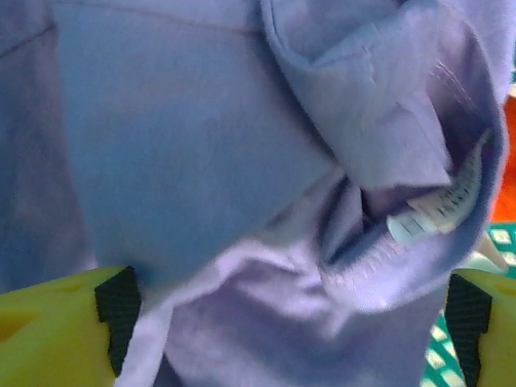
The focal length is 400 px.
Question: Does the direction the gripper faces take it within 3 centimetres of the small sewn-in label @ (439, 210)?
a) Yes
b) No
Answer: b

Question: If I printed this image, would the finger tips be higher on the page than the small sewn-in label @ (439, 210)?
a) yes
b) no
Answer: b

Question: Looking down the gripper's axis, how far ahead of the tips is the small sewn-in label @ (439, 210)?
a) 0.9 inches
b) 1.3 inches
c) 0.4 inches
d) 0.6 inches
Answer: b

